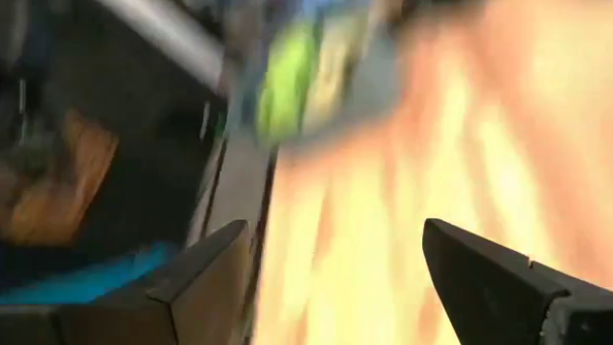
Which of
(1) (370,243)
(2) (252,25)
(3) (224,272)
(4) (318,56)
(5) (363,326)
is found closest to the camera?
(3) (224,272)

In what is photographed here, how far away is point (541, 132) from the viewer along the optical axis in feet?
1.146

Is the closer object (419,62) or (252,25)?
(419,62)

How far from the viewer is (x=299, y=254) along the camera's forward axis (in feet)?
1.581

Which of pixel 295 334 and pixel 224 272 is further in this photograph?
pixel 295 334

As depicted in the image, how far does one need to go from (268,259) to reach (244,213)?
0.132 meters

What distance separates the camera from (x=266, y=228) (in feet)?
1.827

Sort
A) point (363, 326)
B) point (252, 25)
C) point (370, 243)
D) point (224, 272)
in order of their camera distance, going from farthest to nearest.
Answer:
point (252, 25) > point (370, 243) > point (363, 326) > point (224, 272)

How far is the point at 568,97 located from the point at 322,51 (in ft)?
1.020

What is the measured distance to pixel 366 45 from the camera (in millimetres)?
427

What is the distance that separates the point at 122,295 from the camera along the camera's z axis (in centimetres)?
6.0

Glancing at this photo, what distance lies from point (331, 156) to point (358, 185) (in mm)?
88

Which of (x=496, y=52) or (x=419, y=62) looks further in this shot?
(x=419, y=62)

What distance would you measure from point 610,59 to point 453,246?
0.400m

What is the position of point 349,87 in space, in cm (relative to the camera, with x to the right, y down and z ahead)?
(6.0, -12.0, 47.2)

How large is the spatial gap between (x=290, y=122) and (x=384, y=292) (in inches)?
10.64

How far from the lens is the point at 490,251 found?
7.9 centimetres

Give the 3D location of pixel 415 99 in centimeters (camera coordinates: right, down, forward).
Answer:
(16.0, -10.7, 49.0)

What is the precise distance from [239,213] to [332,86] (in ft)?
0.982

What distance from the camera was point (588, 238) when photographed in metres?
0.280

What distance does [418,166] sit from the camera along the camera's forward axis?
0.427 m

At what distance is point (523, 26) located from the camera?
43.1cm

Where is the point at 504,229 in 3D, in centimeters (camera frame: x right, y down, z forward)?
(19.5, 5.6, 32.6)
